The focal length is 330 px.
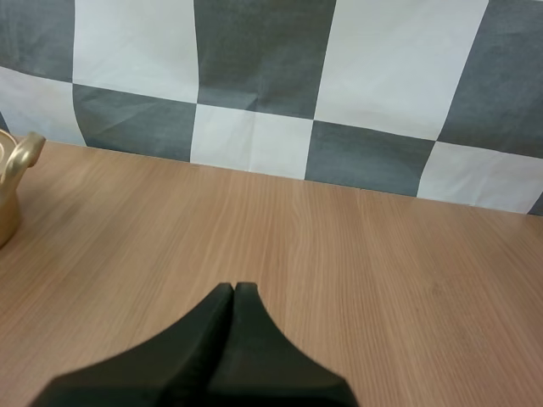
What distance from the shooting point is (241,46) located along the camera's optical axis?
38.7 centimetres

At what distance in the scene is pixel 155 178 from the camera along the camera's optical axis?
0.40m

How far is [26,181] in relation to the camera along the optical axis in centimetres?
36.3

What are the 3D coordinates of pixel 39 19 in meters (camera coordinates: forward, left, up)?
(0.394, 0.282, 0.227)

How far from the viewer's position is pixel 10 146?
0.931 feet

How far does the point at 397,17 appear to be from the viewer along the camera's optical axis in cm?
35.2

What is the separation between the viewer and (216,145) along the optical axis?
0.44m

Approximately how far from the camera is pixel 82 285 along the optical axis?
0.856 ft

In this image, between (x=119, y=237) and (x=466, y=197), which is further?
(x=466, y=197)

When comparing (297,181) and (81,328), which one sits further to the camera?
(297,181)

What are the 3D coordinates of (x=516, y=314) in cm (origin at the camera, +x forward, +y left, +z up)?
(29.6, -22.1, -9.8)

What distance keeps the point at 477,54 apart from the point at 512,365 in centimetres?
31.2

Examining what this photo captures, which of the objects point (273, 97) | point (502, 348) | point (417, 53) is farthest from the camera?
point (273, 97)

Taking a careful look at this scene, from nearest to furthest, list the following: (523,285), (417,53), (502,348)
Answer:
1. (502,348)
2. (523,285)
3. (417,53)

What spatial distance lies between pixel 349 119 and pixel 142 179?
0.27 metres

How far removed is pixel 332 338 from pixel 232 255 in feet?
0.38

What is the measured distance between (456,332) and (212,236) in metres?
0.23

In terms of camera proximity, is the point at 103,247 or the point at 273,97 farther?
the point at 273,97

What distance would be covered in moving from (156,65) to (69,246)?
247 mm

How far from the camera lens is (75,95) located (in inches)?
16.63

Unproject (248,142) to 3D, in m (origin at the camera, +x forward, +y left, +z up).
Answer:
(0.439, 0.034, 0.087)

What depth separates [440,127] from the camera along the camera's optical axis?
1.319 ft

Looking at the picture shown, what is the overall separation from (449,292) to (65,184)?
0.42 meters
